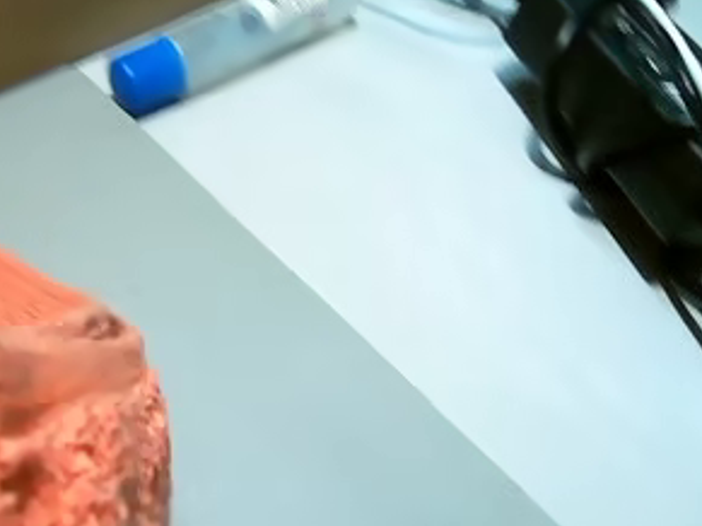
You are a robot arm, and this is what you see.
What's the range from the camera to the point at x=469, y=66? Approximately 42 cm.
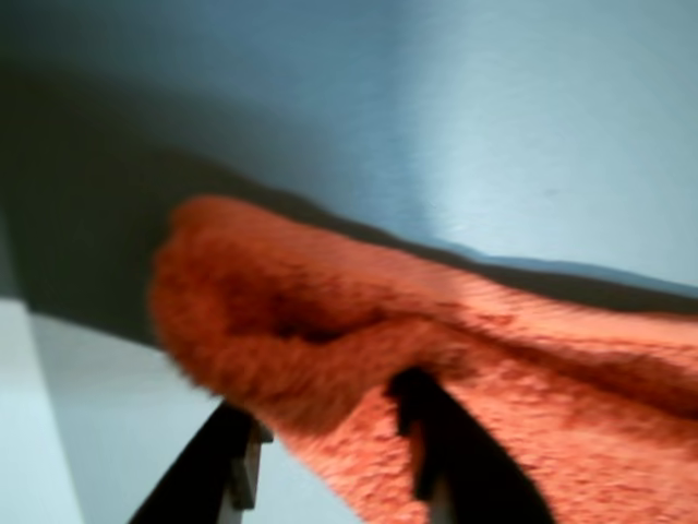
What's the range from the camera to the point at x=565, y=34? Approximately 5 cm.
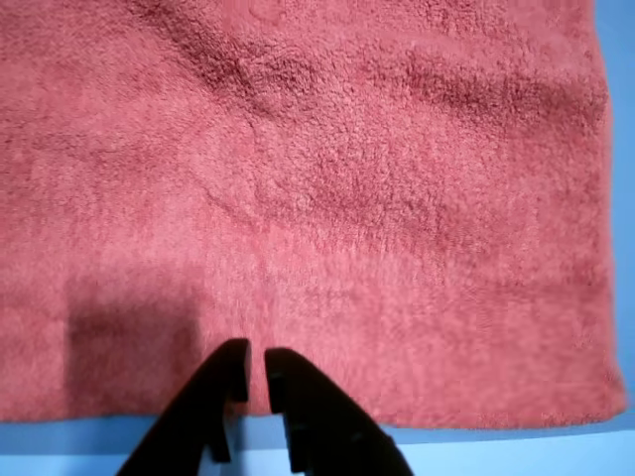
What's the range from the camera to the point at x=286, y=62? Approximately 13 cm.
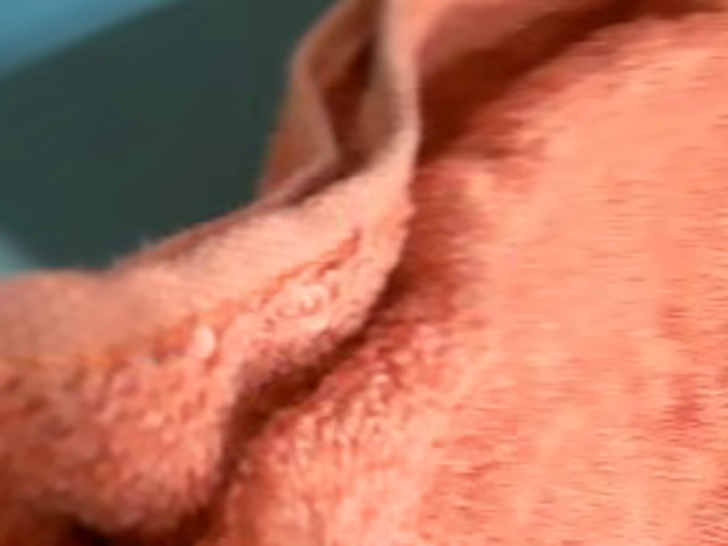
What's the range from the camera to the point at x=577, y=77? Approximately 17 cm.
